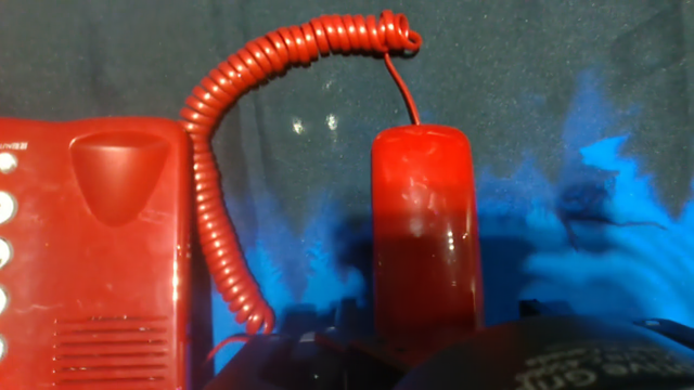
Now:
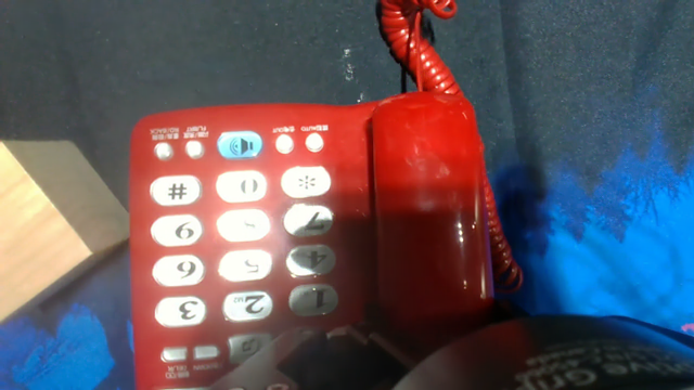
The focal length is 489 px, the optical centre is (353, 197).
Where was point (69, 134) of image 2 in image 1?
out of view
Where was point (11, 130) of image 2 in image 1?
out of view
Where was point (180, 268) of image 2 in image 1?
out of view
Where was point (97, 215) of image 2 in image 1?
out of view
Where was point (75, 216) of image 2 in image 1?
out of view
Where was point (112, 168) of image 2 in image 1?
out of view
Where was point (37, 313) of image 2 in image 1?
out of view
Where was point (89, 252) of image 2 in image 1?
out of view
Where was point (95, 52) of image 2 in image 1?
out of view
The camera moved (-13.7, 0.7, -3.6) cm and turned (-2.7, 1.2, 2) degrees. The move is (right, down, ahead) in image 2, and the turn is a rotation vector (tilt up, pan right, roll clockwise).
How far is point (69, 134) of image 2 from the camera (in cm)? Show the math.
In image 1: out of view, so can't triangulate
Depth ≈ 25.6 cm
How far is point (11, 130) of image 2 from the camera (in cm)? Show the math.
In image 1: out of view, so can't triangulate
Depth ≈ 25.4 cm
